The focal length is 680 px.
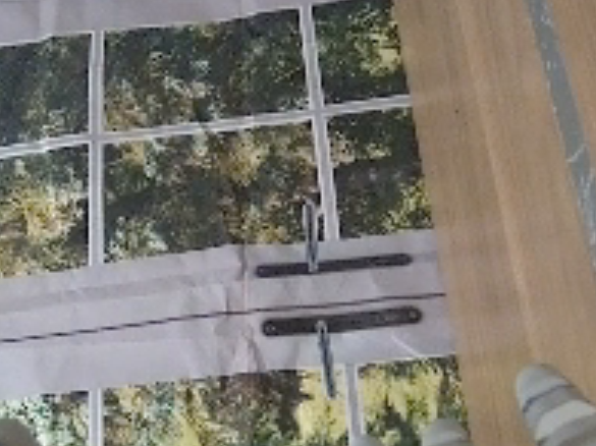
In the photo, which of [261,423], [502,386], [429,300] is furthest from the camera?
[429,300]

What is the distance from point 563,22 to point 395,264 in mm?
283

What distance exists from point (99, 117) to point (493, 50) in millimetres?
376

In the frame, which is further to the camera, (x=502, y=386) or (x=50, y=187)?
(x=50, y=187)

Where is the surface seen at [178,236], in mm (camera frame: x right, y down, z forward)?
(-101, 13, 571)

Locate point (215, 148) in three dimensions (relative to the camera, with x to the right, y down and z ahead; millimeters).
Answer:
(-74, -57, 612)

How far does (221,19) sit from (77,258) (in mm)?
257

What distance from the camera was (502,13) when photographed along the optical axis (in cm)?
36.6

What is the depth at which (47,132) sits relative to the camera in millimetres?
626

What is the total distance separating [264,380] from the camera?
20.14 inches

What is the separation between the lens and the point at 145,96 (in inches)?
25.19

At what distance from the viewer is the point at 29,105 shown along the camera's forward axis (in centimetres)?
64.0

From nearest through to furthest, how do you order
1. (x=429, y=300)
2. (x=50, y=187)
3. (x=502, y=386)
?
(x=502, y=386) < (x=429, y=300) < (x=50, y=187)

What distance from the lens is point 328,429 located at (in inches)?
19.51

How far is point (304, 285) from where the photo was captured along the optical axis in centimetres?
54.7

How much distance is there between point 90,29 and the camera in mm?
681

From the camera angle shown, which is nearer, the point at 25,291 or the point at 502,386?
the point at 502,386

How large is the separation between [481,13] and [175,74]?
1.081ft

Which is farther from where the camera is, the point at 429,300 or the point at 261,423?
the point at 429,300

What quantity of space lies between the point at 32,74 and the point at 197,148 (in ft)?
0.595

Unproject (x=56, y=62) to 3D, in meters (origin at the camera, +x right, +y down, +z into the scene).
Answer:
(-0.230, -0.136, 0.663)

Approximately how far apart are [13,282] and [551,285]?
0.427 metres

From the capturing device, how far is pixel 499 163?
38.5cm
